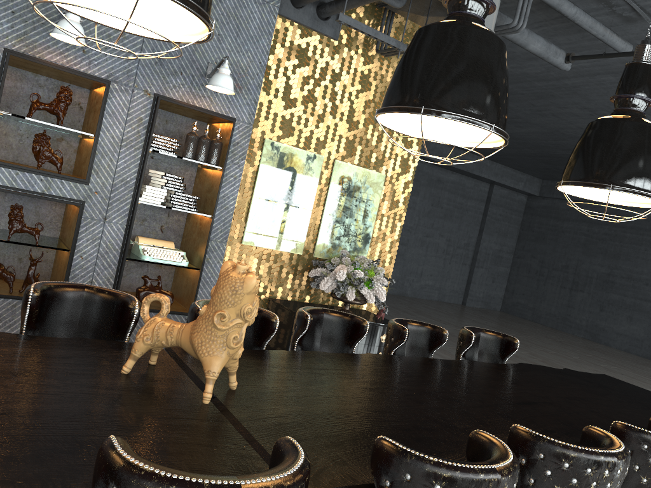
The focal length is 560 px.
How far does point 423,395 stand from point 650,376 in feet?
35.4

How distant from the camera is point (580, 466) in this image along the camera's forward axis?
1897 mm

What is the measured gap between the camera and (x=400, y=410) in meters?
2.45

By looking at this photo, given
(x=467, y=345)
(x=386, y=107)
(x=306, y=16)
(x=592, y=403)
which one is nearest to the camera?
(x=386, y=107)

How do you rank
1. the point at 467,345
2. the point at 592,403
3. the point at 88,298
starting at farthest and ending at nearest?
the point at 467,345 → the point at 592,403 → the point at 88,298

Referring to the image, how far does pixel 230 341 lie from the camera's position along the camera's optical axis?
206 centimetres

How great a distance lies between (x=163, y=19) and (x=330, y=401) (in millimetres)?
1632

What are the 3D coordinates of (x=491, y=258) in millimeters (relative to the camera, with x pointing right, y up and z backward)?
(5186, -624, -17585)

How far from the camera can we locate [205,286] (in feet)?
17.1

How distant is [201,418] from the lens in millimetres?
1879

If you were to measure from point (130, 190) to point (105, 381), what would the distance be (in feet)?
9.75

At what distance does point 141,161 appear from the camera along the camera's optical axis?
186 inches

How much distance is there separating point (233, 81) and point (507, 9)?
3.22 m

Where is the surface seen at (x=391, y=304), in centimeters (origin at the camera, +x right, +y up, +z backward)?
(160, -160, -1354)

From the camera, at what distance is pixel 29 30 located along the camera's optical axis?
4152 mm

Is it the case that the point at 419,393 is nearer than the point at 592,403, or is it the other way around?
the point at 419,393

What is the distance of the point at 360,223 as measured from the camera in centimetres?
634

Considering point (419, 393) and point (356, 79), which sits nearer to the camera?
point (419, 393)

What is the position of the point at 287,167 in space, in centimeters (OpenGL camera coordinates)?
(-39, 72, -574)

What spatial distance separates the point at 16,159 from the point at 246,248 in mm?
2168

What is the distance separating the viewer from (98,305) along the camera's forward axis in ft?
8.83

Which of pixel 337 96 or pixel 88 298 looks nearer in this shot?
pixel 88 298

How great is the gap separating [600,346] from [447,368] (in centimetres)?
1306
